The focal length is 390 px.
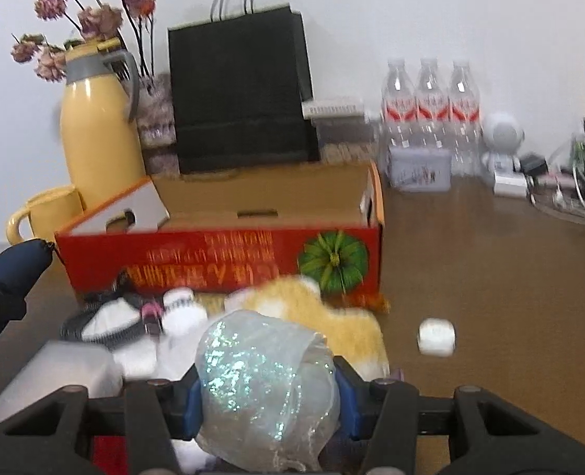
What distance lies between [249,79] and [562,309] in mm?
591

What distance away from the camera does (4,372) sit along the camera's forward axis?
260mm

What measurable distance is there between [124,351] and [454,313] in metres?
0.266

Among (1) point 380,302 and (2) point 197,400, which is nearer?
(2) point 197,400

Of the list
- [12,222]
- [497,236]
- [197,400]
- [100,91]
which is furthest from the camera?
[100,91]

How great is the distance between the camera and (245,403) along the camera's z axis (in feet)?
0.350

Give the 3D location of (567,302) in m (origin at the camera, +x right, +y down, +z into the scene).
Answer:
(0.257, 0.054, 0.294)

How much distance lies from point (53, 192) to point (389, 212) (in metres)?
0.559

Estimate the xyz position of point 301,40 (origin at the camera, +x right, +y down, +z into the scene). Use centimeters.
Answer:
(1.9, -35.6, 64.1)

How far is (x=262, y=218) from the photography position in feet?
1.789

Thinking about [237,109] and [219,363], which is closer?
[219,363]

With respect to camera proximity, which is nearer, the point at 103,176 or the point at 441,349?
the point at 441,349

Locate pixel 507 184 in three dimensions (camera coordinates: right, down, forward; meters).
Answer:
(0.358, -0.094, 0.579)

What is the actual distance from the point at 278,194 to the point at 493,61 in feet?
1.674

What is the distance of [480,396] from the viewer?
8.2 cm

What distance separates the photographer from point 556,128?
0.646 m

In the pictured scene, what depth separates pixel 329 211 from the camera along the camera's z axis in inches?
21.24

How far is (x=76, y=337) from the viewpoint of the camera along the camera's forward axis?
282mm

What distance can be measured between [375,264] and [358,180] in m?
0.226

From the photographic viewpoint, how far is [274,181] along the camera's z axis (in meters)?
0.538

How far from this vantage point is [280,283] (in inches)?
9.75

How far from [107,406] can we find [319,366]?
64mm

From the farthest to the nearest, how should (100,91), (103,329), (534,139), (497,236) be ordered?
(534,139)
(100,91)
(497,236)
(103,329)
